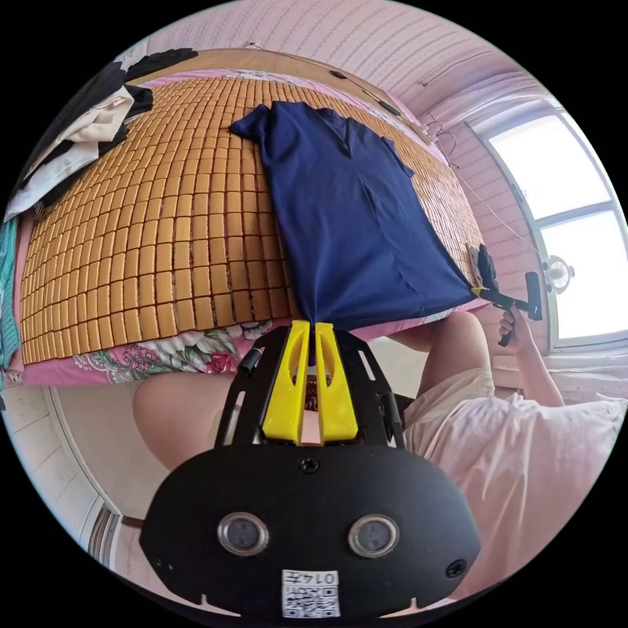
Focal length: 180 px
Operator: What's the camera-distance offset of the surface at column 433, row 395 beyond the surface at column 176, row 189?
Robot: Depth difference is 0.157 meters.
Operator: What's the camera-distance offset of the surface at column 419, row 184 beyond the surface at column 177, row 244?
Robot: Depth difference is 0.325 meters.
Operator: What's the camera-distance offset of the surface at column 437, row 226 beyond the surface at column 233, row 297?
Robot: Depth difference is 0.285 meters.
